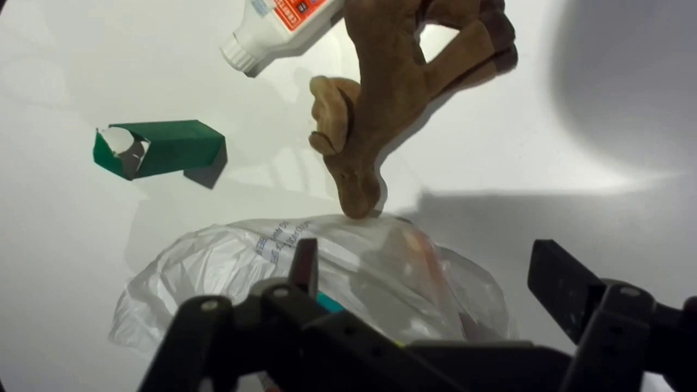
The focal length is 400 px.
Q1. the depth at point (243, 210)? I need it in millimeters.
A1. approximately 409mm

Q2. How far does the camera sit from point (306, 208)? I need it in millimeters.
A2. approximately 395mm

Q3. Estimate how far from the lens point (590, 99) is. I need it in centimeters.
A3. approximately 32.5cm

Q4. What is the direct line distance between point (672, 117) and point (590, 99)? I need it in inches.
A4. approximately 2.5in

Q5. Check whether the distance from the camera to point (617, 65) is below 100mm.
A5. no

